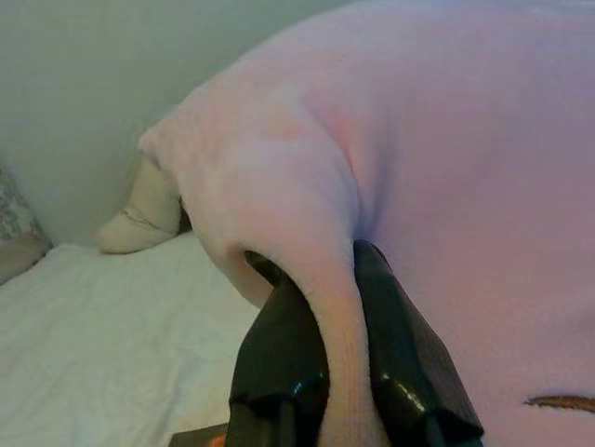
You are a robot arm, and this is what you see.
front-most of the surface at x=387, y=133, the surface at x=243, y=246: The surface at x=243, y=246
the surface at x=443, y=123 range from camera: 0.127 m
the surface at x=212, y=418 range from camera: 0.428 m
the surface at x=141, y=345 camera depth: 0.620 m
